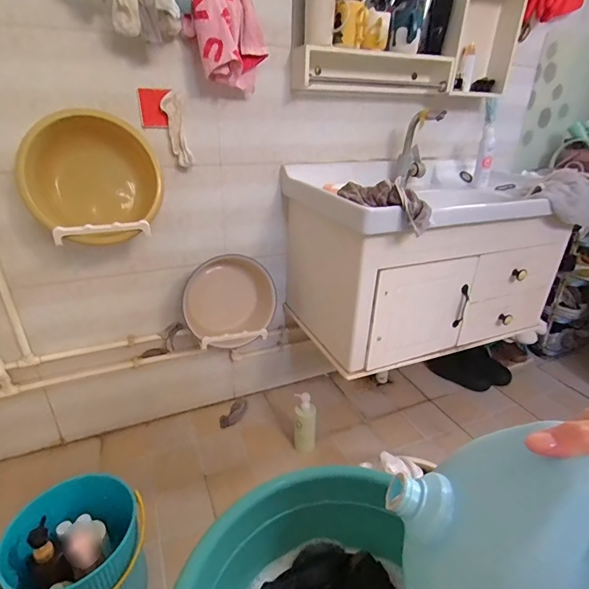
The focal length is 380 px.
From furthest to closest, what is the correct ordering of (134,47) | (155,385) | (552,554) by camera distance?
(155,385)
(134,47)
(552,554)

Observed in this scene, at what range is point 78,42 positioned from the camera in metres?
0.868

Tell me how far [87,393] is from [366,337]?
0.955m

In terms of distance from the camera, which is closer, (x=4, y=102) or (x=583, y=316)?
(x=4, y=102)

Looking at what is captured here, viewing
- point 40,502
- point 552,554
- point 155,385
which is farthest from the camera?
point 155,385

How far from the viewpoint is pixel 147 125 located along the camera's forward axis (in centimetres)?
98.5

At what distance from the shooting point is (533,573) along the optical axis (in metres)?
0.246

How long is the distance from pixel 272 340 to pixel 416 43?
1059mm

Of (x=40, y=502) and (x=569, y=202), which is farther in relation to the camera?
(x=569, y=202)

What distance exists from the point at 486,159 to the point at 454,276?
20.97 inches

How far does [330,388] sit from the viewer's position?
5.087ft

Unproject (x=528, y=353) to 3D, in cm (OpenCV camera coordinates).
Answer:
(109.1, 27.8, 177.9)

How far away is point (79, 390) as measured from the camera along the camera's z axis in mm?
1237

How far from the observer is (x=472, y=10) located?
3.714 ft

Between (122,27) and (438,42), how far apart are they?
943 millimetres

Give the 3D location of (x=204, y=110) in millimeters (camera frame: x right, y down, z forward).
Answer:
(-247, -504, 1036)

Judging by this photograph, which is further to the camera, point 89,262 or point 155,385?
point 155,385

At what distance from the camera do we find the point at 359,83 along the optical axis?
3.683 feet

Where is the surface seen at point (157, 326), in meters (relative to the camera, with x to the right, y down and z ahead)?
(-0.455, 0.106, 1.238)

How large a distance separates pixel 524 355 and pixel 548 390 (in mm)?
172

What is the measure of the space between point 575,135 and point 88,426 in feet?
7.093

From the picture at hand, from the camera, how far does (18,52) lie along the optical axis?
843 millimetres

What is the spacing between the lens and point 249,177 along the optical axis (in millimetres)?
1120
